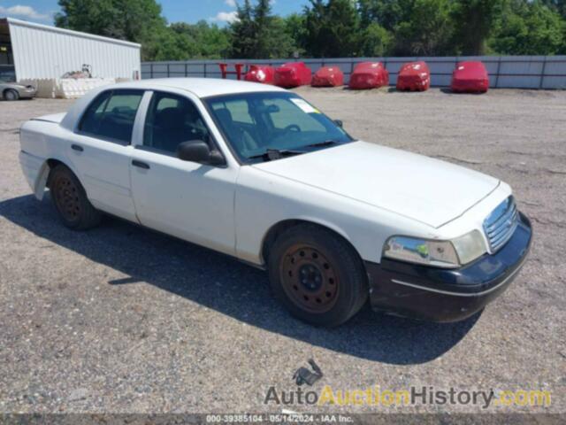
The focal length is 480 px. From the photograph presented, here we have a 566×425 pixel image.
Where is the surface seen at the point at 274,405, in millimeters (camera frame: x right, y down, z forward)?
(-47, 1074, 2678)

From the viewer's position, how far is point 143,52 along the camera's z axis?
70.7 m

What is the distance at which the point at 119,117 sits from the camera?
15.0 feet

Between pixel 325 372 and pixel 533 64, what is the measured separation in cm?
2805

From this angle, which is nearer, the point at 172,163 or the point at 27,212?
the point at 172,163

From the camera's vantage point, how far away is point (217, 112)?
154 inches

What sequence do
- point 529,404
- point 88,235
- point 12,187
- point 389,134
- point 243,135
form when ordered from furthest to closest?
point 389,134
point 12,187
point 88,235
point 243,135
point 529,404

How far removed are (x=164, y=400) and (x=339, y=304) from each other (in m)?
1.23

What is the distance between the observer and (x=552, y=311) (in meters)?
3.63

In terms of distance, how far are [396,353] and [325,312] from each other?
0.54 metres

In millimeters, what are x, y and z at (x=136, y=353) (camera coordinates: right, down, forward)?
(-946, 912, 3113)

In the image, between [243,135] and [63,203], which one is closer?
[243,135]

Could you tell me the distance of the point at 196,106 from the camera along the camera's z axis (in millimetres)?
3934

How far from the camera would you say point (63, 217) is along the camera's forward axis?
17.1 ft

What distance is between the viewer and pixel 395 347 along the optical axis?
3.22 meters

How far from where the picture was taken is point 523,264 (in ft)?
10.9

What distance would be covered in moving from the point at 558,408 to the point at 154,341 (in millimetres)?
2466

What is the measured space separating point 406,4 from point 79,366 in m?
82.0

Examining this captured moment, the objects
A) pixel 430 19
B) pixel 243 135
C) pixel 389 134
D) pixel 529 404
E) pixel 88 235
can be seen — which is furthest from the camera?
pixel 430 19

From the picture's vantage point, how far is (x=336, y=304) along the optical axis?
3221mm

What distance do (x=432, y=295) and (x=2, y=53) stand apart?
34965 mm

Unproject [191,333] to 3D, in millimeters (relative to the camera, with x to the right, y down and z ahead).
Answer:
(-635, 838, 3342)

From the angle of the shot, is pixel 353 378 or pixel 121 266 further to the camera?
pixel 121 266
